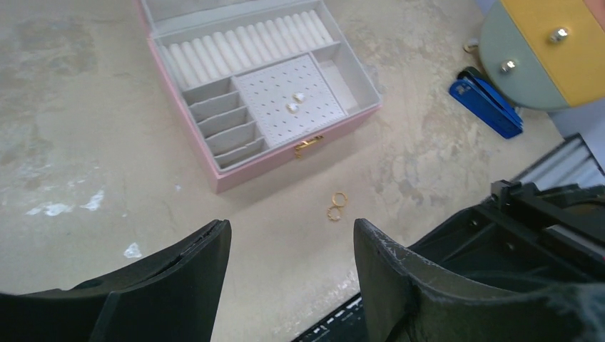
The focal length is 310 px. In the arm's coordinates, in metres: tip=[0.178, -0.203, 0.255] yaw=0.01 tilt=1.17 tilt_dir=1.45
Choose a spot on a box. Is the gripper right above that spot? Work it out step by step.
Box: pixel (270, 87)
Where the gripper would land: (240, 255)
Gap right in the picture ≈ 0.014 m
Gap up in the picture ≈ 0.186 m
Picture right, in the arm's axes = (cos(yaw), sin(yaw)) = (cos(0.01), sin(0.01)) = (1.000, 0.010)
Picture up, in the arm's axes = (-sin(yaw), cos(yaw)) = (-0.010, 1.000)
Move = gap right * picture right + gap up * picture up = 0.014 * (1.000, 0.010) + 0.186 * (-0.010, 1.000) = (0.012, 0.186) m
New position = tip + move = (0.178, -0.203) + (0.012, 0.186) = (0.190, -0.017) m
Distance to move = sqrt(0.012^2 + 0.186^2) = 0.186 m
Lined up (within 0.02 m)? 0.186 >= 0.02, so no
